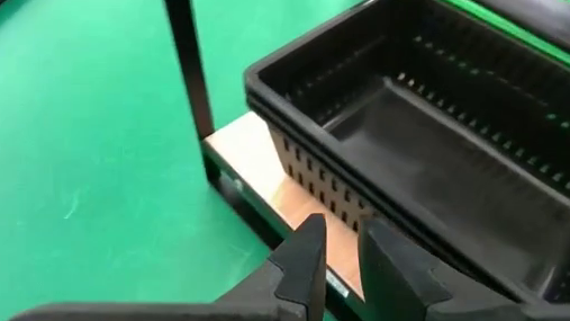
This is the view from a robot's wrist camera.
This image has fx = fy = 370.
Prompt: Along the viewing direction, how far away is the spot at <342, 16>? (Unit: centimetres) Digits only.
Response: 14.8

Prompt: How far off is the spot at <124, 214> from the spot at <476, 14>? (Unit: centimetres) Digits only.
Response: 21.4

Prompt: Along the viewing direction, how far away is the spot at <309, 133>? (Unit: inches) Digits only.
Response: 4.7

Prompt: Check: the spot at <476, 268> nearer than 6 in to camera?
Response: Yep

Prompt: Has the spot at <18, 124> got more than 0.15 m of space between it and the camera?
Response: Yep

